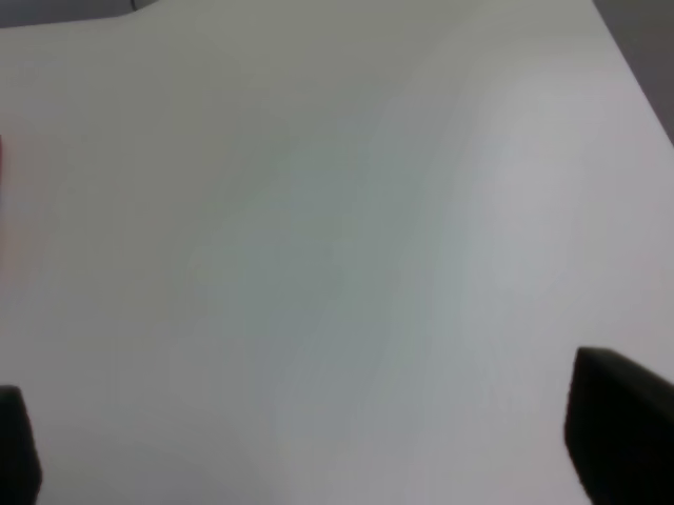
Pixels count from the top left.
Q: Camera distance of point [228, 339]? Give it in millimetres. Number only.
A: 408
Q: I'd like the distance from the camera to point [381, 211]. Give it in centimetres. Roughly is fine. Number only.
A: 46
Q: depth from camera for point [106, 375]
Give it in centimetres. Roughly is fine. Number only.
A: 40
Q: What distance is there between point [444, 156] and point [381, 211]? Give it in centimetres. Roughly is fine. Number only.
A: 7
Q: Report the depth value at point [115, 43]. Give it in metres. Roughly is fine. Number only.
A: 0.57
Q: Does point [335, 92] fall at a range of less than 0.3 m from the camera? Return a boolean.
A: False
